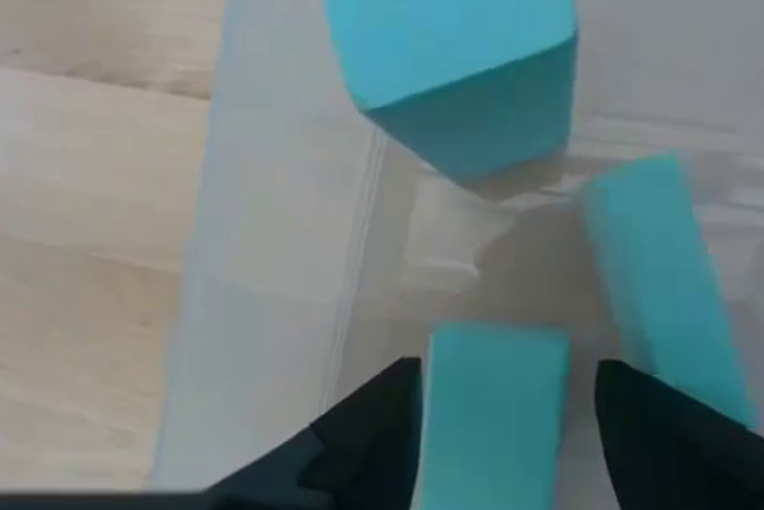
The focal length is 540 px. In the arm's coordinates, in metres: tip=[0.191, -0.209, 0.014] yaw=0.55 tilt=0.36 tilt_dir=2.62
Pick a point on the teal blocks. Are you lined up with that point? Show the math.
Teal blocks: pixel (478, 452)
Spot straight below the gripper: (511, 388)
Gap right in the image ≈ -0.005 m
Gap up in the image ≈ -0.011 m
Image right, in the arm's axes = (cos(yaw), sin(yaw)) = (cos(0.55), sin(0.55)) = (0.853, 0.523)
Image up, in the arm's axes = (-sin(yaw), cos(yaw)) = (-0.523, 0.853)
Move = gap right · image right + gap up · image up = -0.005 · (0.853, 0.523) + (-0.011) · (-0.523, 0.853) = (0.001, -0.012) m
Target = tip + move = (0.191, -0.209) + (0.001, -0.012) = (0.192, -0.221) m
Length of the move = √(0.001² + (-0.012)²) = 0.012 m
Lined up (within 0.02 m)? 0.012 < 0.02, so yes
